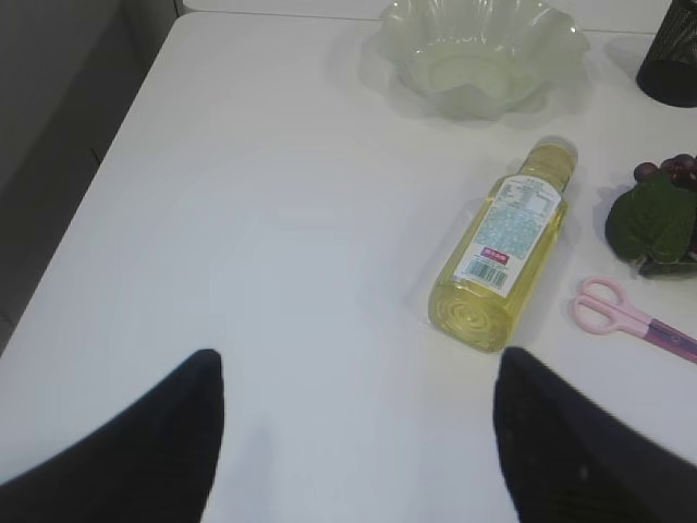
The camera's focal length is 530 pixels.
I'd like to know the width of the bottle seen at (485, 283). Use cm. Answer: 5.7 centimeters
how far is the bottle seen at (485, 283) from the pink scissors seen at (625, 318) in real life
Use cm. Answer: 13.2 centimeters
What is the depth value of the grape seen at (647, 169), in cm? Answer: 44.1 centimeters
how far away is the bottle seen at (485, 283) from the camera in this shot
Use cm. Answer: 35.5 centimeters
